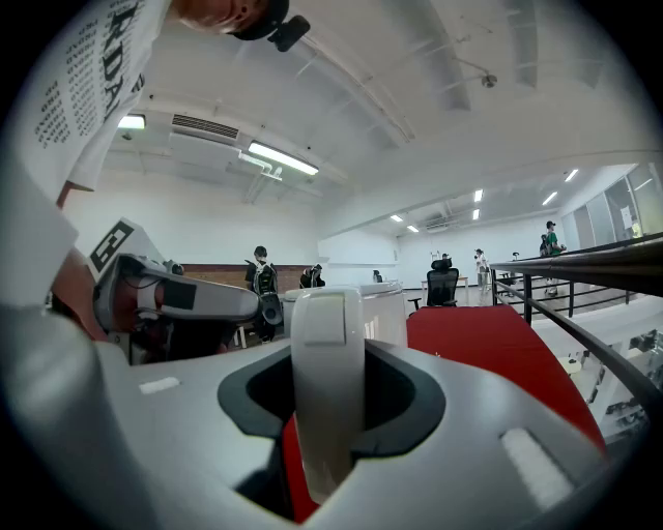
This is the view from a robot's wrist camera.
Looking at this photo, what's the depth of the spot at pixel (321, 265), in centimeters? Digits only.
401.1

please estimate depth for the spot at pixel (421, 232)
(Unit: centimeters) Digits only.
523.5

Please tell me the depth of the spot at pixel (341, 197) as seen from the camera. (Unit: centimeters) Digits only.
334.0

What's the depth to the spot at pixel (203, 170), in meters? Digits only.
2.033

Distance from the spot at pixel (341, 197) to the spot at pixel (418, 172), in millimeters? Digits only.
1701

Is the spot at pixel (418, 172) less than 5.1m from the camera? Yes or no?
Yes

